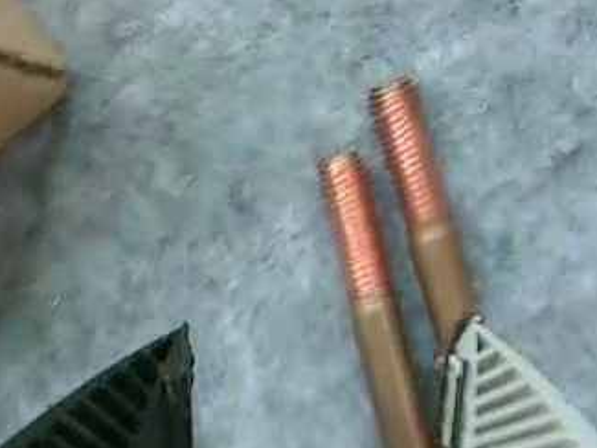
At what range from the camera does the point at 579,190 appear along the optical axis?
0.165m

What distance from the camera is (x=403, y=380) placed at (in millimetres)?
159

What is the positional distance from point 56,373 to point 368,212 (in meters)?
0.073

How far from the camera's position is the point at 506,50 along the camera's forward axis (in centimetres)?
16.3

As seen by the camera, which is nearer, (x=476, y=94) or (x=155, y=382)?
(x=155, y=382)

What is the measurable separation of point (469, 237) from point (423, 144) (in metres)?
0.022

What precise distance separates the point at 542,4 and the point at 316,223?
0.194 ft

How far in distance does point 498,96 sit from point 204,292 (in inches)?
2.73

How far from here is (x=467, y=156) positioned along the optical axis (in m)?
0.165

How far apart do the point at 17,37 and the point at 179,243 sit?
0.051 meters

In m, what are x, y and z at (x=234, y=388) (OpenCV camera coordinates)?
(-0.013, 0.034, 0.170)

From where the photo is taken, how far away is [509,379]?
114 mm

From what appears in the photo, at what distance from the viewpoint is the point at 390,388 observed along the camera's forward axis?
0.159 m

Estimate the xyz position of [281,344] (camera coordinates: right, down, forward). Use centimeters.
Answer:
(-0.3, 2.5, 16.9)

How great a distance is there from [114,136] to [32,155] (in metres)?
0.018

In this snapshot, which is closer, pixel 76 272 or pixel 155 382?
pixel 155 382

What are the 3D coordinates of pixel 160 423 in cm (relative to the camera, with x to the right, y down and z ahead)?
(-2.0, 2.8, 11.6)

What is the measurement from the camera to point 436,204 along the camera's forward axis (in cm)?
15.9

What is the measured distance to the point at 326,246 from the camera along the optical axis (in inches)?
6.56

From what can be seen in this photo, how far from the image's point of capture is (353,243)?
0.160 metres
